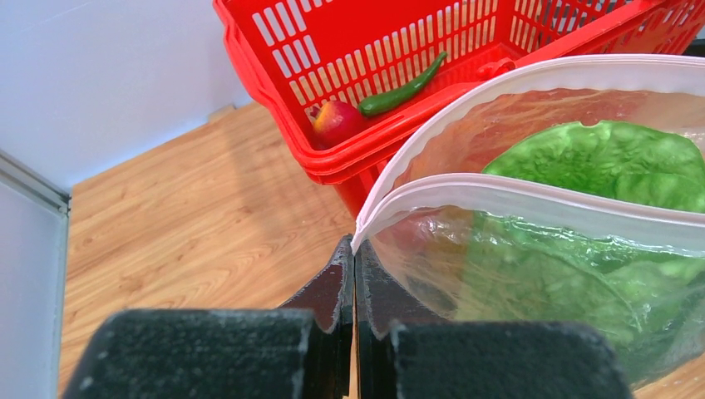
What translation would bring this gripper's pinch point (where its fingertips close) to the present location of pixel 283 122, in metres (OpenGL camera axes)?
(-0.053, 0.075, -0.110)

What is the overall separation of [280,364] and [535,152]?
0.479 feet

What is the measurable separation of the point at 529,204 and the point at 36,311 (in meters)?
0.678

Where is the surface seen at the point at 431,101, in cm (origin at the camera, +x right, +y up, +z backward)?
(4.7, 6.6, -23.5)

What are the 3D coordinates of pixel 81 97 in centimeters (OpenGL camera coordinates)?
(-44.5, 16.9, -57.1)

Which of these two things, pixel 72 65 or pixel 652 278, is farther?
pixel 72 65

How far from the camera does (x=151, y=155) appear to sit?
2.144 feet

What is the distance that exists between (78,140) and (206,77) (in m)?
0.244

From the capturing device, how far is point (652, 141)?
0.447ft

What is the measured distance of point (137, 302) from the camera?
0.485 m

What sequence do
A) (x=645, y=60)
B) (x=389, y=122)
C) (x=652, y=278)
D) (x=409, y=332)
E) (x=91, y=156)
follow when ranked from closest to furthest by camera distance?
(x=409, y=332) → (x=652, y=278) → (x=645, y=60) → (x=389, y=122) → (x=91, y=156)

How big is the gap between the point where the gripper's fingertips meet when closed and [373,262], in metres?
0.036

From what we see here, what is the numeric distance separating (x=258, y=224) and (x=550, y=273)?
0.445 metres

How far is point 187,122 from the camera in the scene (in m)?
0.675

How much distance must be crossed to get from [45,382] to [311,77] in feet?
1.744

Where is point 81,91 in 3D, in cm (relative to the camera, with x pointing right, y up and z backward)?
(-44.2, 17.7, -56.5)

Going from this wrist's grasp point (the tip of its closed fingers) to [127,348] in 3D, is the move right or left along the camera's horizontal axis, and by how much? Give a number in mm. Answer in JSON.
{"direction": "left", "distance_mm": 19}

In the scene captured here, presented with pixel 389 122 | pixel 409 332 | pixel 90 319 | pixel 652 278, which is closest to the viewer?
pixel 409 332

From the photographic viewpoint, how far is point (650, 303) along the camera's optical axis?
0.378ft

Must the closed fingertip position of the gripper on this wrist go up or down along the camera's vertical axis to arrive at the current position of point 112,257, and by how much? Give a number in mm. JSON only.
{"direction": "down", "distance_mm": 65}

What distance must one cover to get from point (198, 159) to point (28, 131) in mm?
261

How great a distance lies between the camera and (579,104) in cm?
15.3

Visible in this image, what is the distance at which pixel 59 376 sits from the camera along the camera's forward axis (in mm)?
446

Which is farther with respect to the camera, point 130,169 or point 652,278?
point 130,169

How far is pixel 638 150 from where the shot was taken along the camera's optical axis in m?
0.139

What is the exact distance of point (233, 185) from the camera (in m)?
0.569
